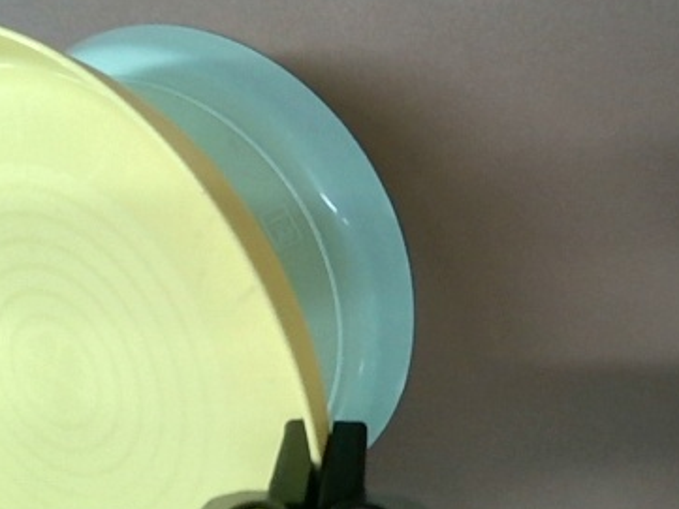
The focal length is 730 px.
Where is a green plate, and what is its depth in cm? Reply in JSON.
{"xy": [318, 241], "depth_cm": 21.8}
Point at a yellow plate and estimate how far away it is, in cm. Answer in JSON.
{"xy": [17, 312], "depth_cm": 19.6}
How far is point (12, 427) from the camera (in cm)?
20.9
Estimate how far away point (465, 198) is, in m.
0.22
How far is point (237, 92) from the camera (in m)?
0.23
